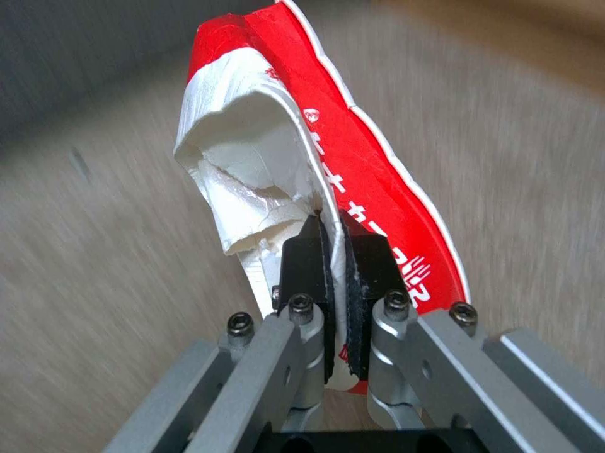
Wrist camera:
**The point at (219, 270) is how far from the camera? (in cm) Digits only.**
22.9

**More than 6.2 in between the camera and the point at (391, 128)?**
Yes

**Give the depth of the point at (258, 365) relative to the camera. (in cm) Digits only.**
7.0

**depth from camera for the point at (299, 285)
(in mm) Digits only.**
101

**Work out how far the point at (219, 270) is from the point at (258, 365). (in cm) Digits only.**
16.7

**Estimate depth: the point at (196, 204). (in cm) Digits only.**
26.1

